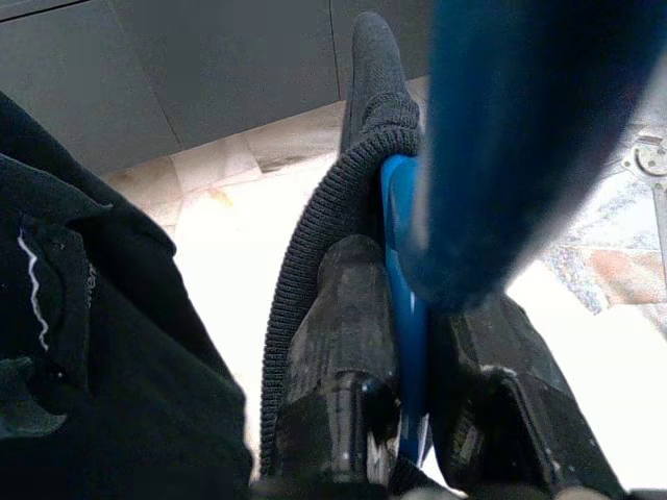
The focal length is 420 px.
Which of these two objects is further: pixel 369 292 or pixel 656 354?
pixel 656 354

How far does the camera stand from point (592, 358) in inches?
31.14

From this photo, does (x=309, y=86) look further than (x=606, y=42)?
Yes

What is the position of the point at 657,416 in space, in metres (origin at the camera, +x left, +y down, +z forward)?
(-0.552, 0.294, 0.711)

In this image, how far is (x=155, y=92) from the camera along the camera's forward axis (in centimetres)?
83.2

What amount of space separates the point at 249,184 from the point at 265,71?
1.373ft

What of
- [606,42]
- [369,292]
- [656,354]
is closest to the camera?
[606,42]

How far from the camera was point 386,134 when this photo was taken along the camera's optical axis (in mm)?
97

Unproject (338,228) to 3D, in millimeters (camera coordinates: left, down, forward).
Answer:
(-1, -3, 96)

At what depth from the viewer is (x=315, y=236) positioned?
9.6 centimetres

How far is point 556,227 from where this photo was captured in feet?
0.23

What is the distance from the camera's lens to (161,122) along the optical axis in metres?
0.87

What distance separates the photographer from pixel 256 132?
109.0 cm

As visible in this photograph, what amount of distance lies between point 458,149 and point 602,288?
3.277ft

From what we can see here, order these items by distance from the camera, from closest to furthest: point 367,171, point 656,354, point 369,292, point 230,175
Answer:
point 369,292
point 367,171
point 656,354
point 230,175

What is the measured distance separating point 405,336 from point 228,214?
1.14m

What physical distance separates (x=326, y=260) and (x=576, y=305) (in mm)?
937

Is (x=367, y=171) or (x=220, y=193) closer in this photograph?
(x=367, y=171)

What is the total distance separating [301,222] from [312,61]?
0.89m

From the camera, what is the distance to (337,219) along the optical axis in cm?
9.6

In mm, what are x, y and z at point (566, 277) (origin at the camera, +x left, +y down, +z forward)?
(-511, 75, 913)

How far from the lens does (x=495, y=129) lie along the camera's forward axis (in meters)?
0.06

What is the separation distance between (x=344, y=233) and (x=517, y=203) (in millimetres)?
42
